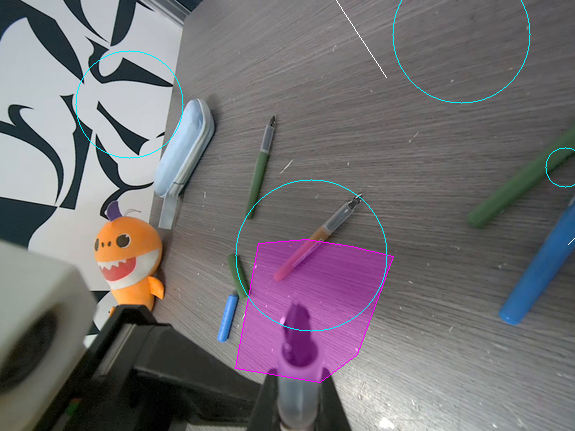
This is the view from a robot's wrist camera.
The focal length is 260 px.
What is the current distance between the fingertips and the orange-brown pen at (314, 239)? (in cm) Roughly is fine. 16 cm
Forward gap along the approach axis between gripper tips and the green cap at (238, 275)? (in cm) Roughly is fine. 20 cm
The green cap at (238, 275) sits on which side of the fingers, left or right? left
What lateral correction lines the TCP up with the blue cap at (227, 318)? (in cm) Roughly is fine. left 9 cm
